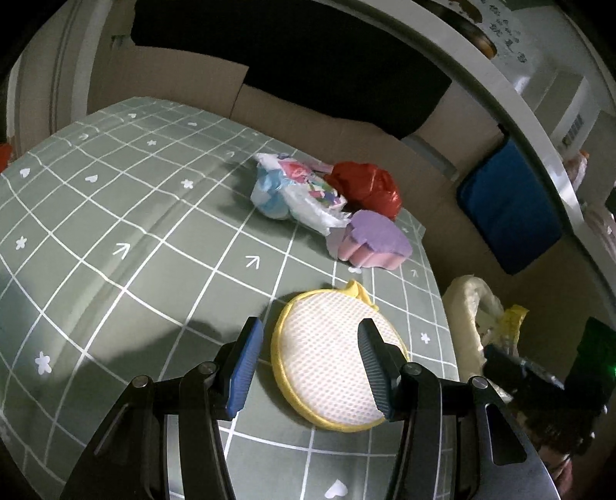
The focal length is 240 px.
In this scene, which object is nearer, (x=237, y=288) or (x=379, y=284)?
(x=237, y=288)

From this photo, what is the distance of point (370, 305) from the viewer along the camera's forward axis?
19.3 centimetres

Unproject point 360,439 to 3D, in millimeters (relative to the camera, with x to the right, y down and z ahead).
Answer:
(35, 122, 124)

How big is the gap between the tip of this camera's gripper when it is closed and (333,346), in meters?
0.032

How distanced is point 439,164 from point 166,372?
0.479 metres

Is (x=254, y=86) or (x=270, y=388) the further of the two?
(x=254, y=86)

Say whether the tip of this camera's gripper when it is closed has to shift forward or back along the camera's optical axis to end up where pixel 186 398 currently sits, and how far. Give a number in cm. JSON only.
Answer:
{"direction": "back", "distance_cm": 7.3}

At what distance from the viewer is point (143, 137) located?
21.4cm

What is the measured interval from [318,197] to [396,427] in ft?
0.762

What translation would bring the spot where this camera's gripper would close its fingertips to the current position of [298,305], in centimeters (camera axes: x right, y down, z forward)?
(-0.7, -0.4, 2.7)

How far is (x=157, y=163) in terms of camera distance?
0.650ft

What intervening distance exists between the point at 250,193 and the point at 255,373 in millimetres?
180

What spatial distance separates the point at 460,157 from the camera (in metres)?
0.343

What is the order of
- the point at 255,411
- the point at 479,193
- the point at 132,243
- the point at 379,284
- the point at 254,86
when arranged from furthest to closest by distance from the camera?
the point at 479,193 → the point at 254,86 → the point at 379,284 → the point at 132,243 → the point at 255,411

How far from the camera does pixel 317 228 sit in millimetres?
203

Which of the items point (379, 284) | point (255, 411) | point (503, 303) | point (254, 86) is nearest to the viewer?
point (255, 411)

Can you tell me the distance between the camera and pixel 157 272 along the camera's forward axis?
0.443 feet

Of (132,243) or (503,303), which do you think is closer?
(132,243)

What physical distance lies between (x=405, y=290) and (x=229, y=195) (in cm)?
22.0

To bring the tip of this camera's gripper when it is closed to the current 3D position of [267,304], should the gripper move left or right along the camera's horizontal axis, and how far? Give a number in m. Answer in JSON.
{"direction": "left", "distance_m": 0.029}

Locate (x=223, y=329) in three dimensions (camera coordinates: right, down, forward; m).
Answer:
(-0.053, 0.044, 0.136)

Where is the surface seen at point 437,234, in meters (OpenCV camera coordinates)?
(0.282, -0.055, 0.462)

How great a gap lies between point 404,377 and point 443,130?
417 mm

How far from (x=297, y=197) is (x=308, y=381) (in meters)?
0.145

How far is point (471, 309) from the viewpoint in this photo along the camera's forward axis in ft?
0.903

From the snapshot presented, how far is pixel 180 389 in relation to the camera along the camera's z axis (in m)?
0.061

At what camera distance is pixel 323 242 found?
0.795ft
